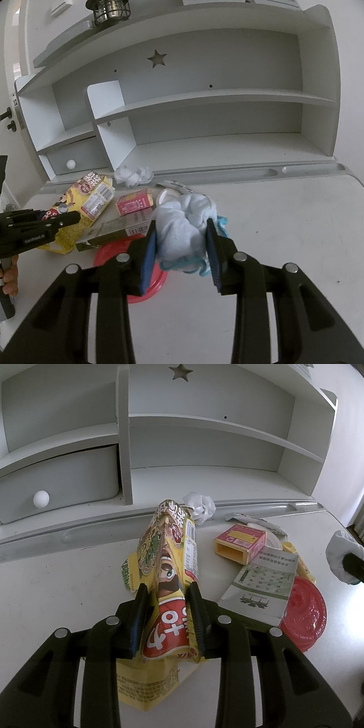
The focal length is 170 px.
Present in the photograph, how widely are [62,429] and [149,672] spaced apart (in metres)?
0.309

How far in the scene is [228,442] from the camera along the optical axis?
297mm

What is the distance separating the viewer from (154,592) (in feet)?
0.321

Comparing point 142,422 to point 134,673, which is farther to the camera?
point 142,422

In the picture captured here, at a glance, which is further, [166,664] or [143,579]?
[143,579]

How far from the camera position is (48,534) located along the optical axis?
0.153m

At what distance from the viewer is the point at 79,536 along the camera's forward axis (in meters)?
0.165

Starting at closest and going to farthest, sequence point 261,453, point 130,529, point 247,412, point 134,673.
point 134,673 → point 130,529 → point 247,412 → point 261,453

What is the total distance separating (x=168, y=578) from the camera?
0.101 metres

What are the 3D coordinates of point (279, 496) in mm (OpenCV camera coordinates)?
(196, -97, 293)

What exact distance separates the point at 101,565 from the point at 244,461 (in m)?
0.366

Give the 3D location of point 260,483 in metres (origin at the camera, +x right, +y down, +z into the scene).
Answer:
(0.164, -0.127, 0.315)

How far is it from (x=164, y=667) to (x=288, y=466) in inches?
20.41

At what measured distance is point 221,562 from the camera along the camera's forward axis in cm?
17.2

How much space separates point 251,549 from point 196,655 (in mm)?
117

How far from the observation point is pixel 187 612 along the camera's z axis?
88mm

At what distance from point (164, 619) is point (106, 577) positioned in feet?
0.285

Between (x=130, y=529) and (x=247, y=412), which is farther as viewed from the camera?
(x=247, y=412)

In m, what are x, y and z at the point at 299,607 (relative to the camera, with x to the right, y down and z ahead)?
(0.109, 0.054, 0.125)

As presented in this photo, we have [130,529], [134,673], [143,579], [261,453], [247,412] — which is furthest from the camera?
[261,453]

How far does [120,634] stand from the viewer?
6.6cm

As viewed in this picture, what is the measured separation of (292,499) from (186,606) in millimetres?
337

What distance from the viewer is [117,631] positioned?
0.216 feet
